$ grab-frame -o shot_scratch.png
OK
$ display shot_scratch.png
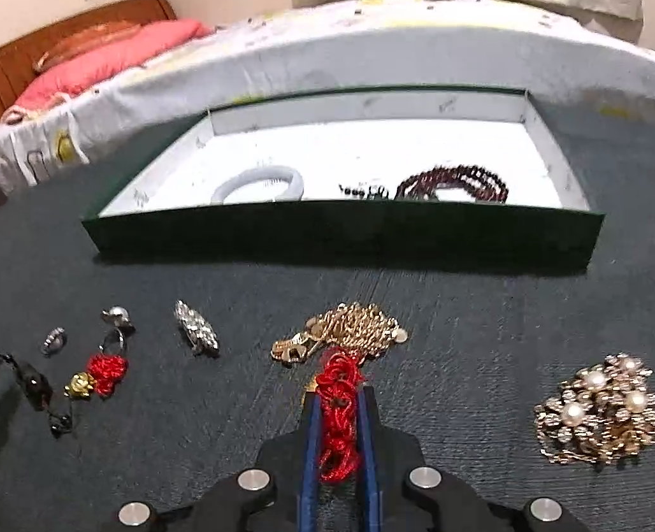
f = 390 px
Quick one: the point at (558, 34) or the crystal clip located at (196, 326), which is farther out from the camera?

The point at (558, 34).

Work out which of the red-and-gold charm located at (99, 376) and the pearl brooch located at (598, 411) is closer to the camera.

The pearl brooch.

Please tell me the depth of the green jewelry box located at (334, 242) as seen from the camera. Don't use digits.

Twenty centimetres.

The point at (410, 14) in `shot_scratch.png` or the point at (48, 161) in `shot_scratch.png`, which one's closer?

The point at (410, 14) in `shot_scratch.png`.

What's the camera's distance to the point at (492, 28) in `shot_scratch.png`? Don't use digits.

Forty-three centimetres.

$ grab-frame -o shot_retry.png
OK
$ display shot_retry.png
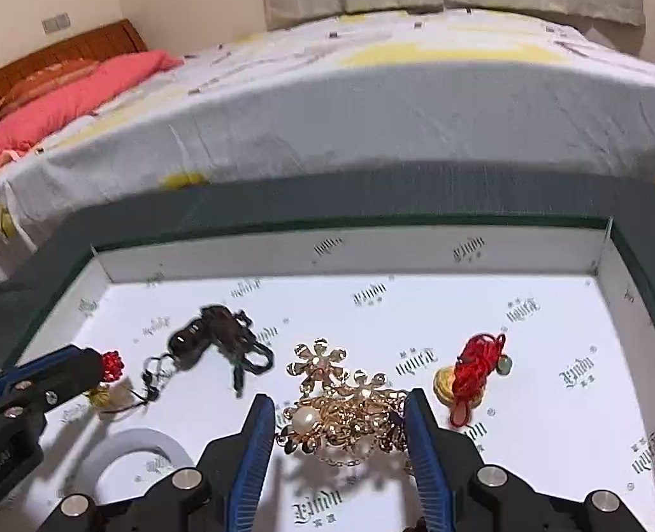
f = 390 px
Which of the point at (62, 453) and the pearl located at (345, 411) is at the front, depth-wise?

The pearl located at (345, 411).

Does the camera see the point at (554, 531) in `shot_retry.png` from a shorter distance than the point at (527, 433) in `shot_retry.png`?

Yes.

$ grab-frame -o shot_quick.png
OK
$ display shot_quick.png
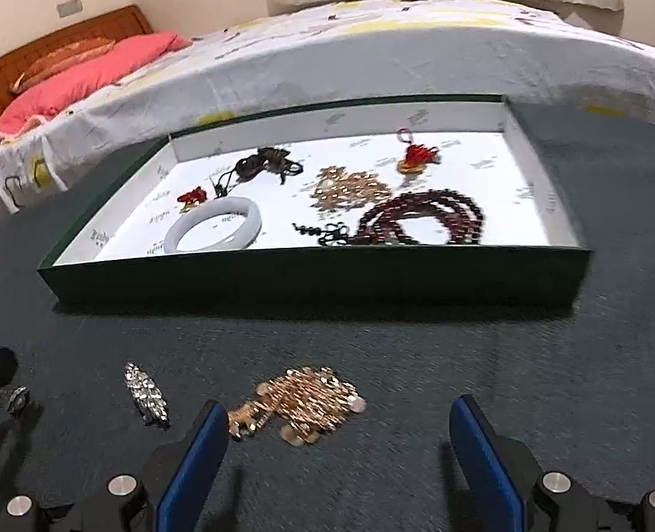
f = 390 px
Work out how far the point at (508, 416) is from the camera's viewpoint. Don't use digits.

Thirteen centimetres.

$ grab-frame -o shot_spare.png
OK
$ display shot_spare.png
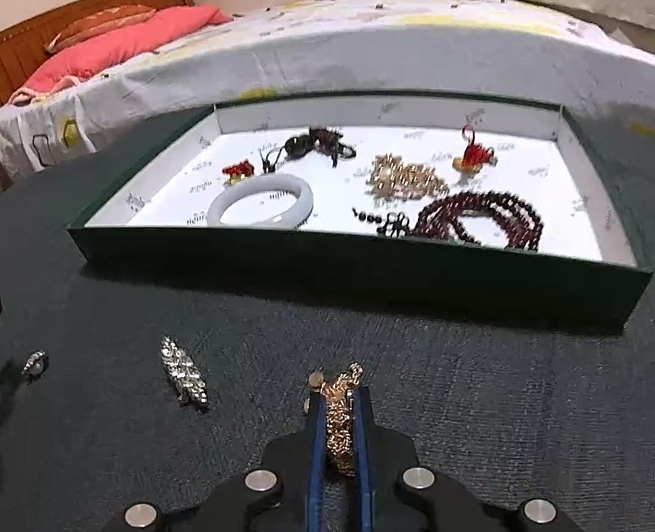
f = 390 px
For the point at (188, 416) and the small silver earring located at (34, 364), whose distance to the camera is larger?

The small silver earring located at (34, 364).

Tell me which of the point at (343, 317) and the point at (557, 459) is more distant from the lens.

The point at (343, 317).

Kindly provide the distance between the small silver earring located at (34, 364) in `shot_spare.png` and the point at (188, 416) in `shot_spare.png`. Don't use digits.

Eleven centimetres.

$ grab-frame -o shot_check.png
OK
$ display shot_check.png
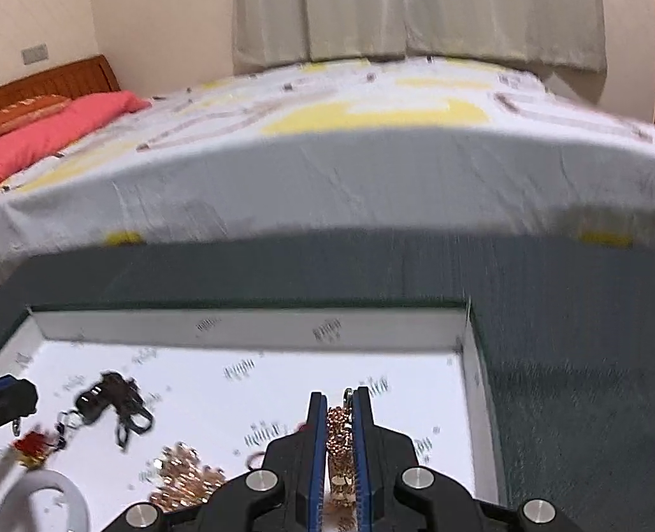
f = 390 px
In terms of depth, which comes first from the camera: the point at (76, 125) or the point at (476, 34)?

The point at (76, 125).

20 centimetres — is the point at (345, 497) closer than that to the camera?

Yes.

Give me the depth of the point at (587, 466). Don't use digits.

Thirteen centimetres.

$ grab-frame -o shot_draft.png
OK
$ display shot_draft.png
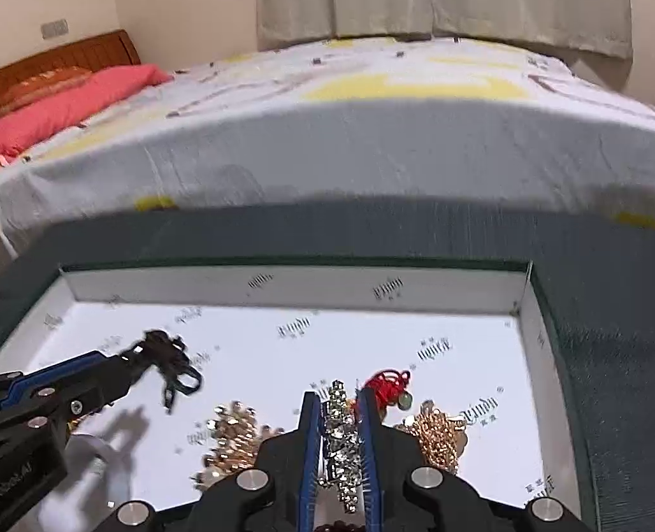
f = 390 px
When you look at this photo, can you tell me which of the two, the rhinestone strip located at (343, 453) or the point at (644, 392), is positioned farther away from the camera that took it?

The point at (644, 392).

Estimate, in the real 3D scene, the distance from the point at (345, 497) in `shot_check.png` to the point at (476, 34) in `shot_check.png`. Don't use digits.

One hundred seventy-two centimetres.

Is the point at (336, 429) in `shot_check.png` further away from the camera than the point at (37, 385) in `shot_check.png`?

No.

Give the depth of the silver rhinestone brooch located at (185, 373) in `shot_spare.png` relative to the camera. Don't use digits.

Fifteen centimetres.

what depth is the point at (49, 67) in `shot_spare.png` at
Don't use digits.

One hundred one centimetres.

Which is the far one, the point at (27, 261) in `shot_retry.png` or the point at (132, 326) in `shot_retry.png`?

The point at (27, 261) in `shot_retry.png`.

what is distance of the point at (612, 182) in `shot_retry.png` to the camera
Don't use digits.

Twenty-eight centimetres.

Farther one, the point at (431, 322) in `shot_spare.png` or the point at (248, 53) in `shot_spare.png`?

The point at (248, 53) in `shot_spare.png`.

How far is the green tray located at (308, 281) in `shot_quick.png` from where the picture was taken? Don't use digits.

Eighteen centimetres.

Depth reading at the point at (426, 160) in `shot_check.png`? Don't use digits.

Thirty-six centimetres.

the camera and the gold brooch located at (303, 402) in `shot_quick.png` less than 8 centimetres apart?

No.

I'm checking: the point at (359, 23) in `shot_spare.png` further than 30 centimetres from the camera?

Yes.

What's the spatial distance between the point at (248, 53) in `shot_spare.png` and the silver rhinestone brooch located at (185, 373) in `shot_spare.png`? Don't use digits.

Fifty-six centimetres.

